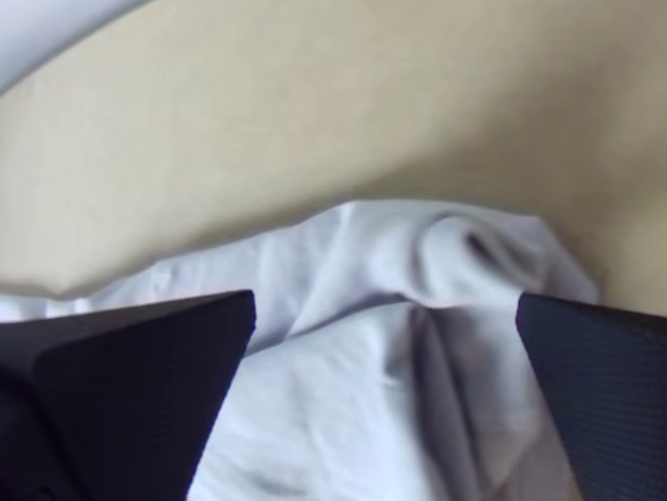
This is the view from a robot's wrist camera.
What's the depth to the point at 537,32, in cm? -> Approx. 13.1cm
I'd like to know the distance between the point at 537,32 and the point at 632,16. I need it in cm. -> Approx. 3.8cm
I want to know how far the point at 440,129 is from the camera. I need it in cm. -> Approx. 14.9cm
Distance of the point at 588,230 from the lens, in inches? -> Approx. 5.1in
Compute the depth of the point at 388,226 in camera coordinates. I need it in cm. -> Approx. 14.5cm
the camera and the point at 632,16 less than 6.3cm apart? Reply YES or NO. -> NO
